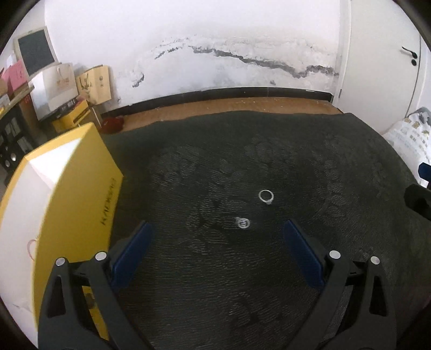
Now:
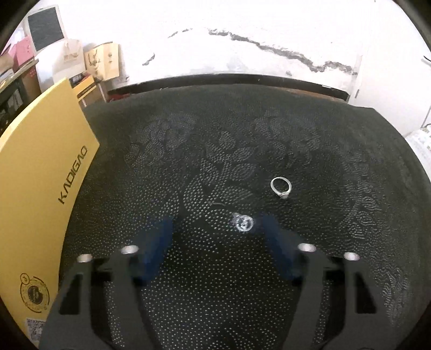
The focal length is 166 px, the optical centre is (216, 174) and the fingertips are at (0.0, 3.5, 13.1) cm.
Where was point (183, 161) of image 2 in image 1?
[196, 185]
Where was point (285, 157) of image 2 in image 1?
[268, 175]
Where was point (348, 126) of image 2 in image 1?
[322, 139]
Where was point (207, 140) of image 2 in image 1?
[211, 167]
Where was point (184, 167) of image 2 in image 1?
[197, 190]
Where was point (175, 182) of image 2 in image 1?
[192, 201]
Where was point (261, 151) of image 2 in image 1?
[251, 172]
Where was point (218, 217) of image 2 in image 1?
[226, 221]
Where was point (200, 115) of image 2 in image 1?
[202, 146]
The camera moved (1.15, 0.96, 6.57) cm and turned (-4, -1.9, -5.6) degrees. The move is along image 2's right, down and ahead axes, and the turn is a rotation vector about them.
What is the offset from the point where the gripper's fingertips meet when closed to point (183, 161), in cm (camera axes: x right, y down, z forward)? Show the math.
Match in image 1: (196, 185)
Lens distortion: small
Corrected for the turn = (196, 185) rotated by (4, 1.9, 5.6) degrees = (201, 172)
Parallax in x = 201 − 183 = 18 px
Pixels from centre = 201 − 216 = -15 px
Depth = (focal length × move right − pixels from centre × move ahead) ÷ parallax = (166 × 1.15 − (-15) × 6.57) ÷ 18 = (190.9 − (-98.55)) ÷ 18 = 289.45 ÷ 18 = 16.1 cm
Right of the camera = (x − centre x) × depth ÷ focal length = (183 − 216) × 16.1 ÷ 166 = -3.2 cm
Down from the camera = (y − centre y) × depth ÷ focal length = (161 − 174) × 16.1 ÷ 166 = -1.3 cm
From the fingertips = (right, down, depth) − fingertips = (-3.2, -1.3, 16.1) − (0.0, 3.5, 13.1) = (-3.2, -4.8, 3.0) cm
Would the fingertips close on that exact spot? no
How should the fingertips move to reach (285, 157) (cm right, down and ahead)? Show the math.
Match in image 1: (268, 175)
Lens distortion: too large to triangulate
Depth by eye ≈ 15.8 cm
Right of the camera ≈ 7.1 cm
Down from the camera ≈ -1.8 cm
From the fingertips = (right, down, depth) − fingertips = (7.1, -1.8, 15.8) − (0.0, 3.5, 13.1) = (7.1, -5.3, 2.7) cm
Would the fingertips close on that exact spot? no
